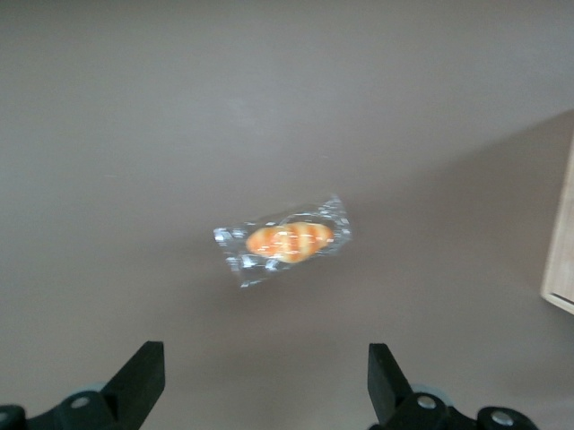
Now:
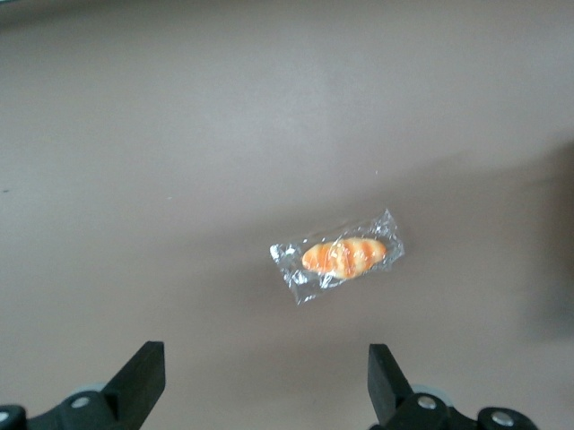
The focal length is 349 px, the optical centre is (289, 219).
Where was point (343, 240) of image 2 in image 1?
[289, 224]
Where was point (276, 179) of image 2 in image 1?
[223, 160]
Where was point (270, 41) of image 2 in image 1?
[218, 17]
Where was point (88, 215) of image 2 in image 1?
[20, 192]
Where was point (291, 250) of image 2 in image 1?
[236, 233]
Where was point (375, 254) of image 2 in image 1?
[321, 239]
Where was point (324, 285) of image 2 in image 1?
[270, 269]
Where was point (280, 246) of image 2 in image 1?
[224, 229]
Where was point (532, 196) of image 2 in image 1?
[474, 185]
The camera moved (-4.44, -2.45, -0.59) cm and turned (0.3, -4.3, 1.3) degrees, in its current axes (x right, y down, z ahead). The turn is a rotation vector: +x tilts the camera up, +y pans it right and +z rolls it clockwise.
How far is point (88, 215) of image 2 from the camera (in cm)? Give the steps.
In image 1: (20, 192)
Lens distortion: small
With the camera's turn undone = (20, 192) rotated by (-0.3, 4.3, -1.3) degrees = (59, 201)
Disparity in x = 59 − 88 = -29 px
Pixels from centre = 59 − 289 = -230 px
Depth = (focal length × move right − pixels from centre × move ahead) ÷ disparity = (349 × (-4.44) − (-230) × (-0.59)) ÷ (-29) = (-1549.56 − 135.7) ÷ (-29) = -1685.26 ÷ (-29) = 58.1 cm
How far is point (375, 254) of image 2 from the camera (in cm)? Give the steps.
In image 1: (321, 239)
Lens distortion: small
With the camera's turn undone = (321, 239) rotated by (-0.3, 4.3, -1.3) degrees = (348, 240)
Disparity in x = 348 − 375 = -27 px
Pixels from centre = 348 − 289 = 59 px
Depth = (focal length × move right − pixels from centre × move ahead) ÷ disparity = (349 × (-4.44) − 59 × (-0.59)) ÷ (-27) = (-1549.56 − (-34.81)) ÷ (-27) = -1514.75 ÷ (-27) = 56.1 cm
